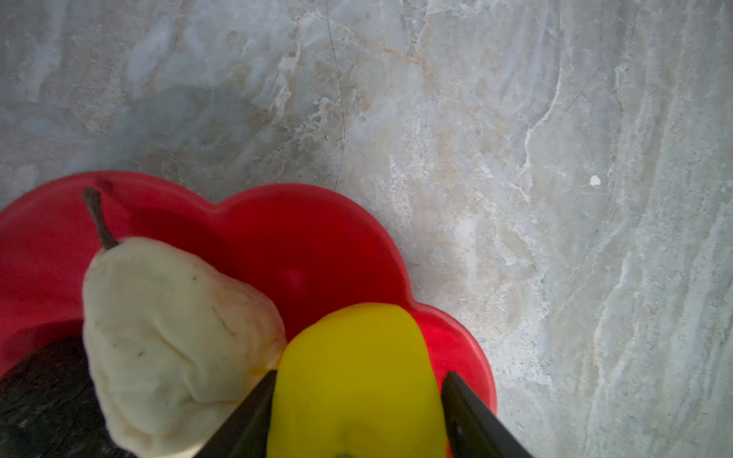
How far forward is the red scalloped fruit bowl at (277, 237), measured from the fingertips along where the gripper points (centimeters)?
3.8 cm

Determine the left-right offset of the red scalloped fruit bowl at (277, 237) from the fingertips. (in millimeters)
Left: 35 mm

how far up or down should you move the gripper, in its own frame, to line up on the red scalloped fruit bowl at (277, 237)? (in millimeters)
Up: 37 mm

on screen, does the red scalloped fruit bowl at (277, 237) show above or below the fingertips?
Above

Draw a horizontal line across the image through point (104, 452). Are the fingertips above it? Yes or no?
Yes

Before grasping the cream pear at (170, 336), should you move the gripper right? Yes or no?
No

